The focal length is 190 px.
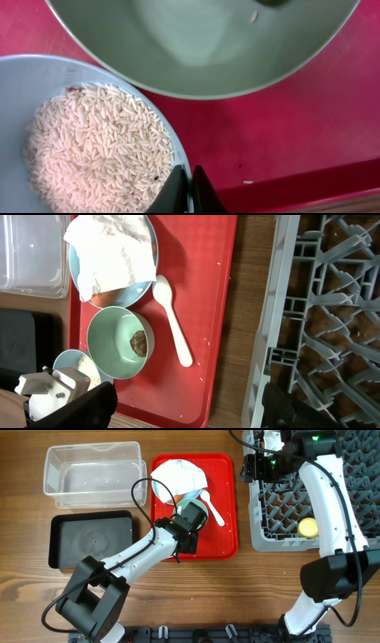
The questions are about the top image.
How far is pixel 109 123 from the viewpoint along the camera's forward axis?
111mm

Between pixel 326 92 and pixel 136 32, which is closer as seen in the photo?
pixel 136 32

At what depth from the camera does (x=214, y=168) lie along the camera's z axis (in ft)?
0.433

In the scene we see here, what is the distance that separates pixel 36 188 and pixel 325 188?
187 millimetres

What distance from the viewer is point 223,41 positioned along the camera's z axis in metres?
0.112

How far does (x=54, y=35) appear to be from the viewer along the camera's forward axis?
0.361 ft

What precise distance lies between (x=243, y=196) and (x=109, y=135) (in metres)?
0.098

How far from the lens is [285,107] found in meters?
0.125

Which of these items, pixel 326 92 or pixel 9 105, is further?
pixel 326 92

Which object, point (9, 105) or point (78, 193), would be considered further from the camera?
point (78, 193)

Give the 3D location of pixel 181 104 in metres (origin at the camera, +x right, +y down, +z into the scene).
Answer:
(-0.006, -0.002, 0.121)

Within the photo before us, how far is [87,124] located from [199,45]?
0.259ft

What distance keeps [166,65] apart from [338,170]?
0.455ft

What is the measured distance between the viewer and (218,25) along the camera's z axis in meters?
0.110

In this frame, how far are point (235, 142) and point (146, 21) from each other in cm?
9.3

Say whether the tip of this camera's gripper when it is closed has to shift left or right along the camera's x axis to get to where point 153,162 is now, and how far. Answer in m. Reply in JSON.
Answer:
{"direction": "left", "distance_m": 0.021}

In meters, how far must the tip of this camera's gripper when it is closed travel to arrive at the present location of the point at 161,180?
0.028

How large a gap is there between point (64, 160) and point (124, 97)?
0.054 metres

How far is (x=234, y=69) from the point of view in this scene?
104mm

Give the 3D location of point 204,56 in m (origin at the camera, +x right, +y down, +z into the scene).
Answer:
(0.008, -0.030, 0.112)

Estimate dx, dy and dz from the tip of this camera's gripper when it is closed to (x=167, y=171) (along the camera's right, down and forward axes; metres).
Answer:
(-0.013, 0.005, 0.019)

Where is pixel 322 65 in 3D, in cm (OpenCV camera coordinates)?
(8.3, -2.6, 12.0)

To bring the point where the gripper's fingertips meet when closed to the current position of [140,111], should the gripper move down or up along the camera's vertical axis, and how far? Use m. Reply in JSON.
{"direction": "up", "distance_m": 0.032}

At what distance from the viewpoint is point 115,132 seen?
0.367ft

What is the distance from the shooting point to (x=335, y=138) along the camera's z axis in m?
0.131
